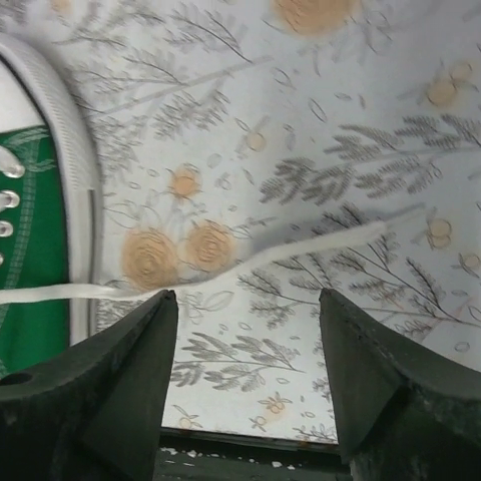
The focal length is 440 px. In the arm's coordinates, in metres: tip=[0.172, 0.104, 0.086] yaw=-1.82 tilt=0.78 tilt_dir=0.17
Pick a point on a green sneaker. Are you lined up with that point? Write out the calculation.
Green sneaker: pixel (19, 174)
Where the gripper would land, going straight down: (308, 254)
Error right in the image ~ -0.153 m
Error up in the image ~ 0.042 m
Image right, in the arm's axes = (cos(yaw), sin(yaw)) = (cos(-1.82), sin(-1.82)) = (-0.247, -0.969)
Image up, in the arm's axes = (-sin(yaw), cos(yaw)) = (0.969, -0.247)
Move = error right * image right + error up * image up = -0.153 * (-0.247, -0.969) + 0.042 * (0.969, -0.247) = (0.078, 0.138) m
New position = tip + move = (0.172, 0.104) + (0.078, 0.138) = (0.250, 0.242) m
Length of the move = sqrt(0.078**2 + 0.138**2) = 0.159 m
Lined up (within 0.02 m)? 0.159 >= 0.02, so no
